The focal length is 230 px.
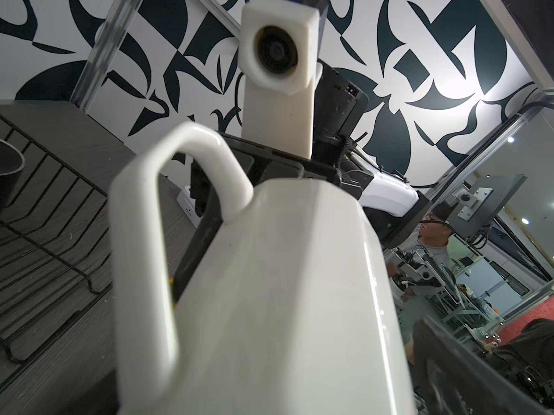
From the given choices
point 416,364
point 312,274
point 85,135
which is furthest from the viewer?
point 85,135

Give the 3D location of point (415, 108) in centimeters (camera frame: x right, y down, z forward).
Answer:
(42.3, -28.4, 66.1)

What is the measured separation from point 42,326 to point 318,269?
44.3cm

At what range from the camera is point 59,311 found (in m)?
0.364

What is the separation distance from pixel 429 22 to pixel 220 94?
62.2cm

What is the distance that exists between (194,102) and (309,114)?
0.699 m

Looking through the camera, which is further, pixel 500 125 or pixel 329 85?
pixel 500 125

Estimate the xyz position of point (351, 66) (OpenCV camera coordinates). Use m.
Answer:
(0.217, -0.384, 0.642)

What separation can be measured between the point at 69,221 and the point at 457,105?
0.972 meters

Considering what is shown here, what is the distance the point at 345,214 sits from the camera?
0.090 metres

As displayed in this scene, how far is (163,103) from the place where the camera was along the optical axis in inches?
28.98

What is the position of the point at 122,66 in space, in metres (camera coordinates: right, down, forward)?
(-0.451, -0.390, 0.711)

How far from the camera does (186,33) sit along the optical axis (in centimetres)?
66.2

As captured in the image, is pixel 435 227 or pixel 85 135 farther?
pixel 435 227

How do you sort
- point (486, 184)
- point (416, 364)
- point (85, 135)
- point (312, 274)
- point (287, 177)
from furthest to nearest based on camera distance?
point (486, 184), point (85, 135), point (287, 177), point (416, 364), point (312, 274)

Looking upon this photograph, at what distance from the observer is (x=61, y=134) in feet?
1.955

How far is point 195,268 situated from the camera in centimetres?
9.1

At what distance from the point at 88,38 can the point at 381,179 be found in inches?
32.27

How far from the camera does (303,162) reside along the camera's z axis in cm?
15.1

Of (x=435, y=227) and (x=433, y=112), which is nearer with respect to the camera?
(x=433, y=112)

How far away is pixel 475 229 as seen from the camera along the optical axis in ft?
2.008

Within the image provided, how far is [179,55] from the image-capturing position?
68.3 centimetres

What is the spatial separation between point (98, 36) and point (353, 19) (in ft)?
2.301
